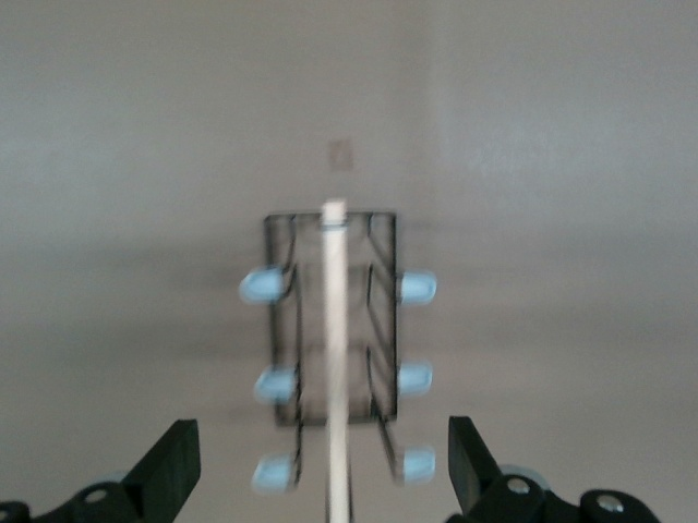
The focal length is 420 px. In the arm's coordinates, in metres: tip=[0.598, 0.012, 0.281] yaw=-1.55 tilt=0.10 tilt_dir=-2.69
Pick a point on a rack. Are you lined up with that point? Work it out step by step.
Rack: at (332, 315)
Going straight down, the gripper lands at: (328, 331)
Gap right in the image ≈ 0.002 m
Gap up in the image ≈ 0.011 m
Image right, in the arm's axes = (cos(yaw), sin(yaw)) = (cos(-1.55), sin(-1.55)) = (0.021, -1.000)
Image up, in the arm's axes = (-sin(yaw), cos(yaw)) = (1.000, 0.021)
Move = gap right × image right + gap up × image up = 0.002 × (0.021, -1.000) + 0.011 × (1.000, 0.021) = (0.011, -0.002) m
Goal = tip + move = (0.598, 0.012) + (0.011, -0.002) = (0.609, 0.010) m
Distance to move = √(0.011² + (-0.002)²) = 0.011 m
Lined up (within 0.02 m)? 0.011 < 0.02, so yes
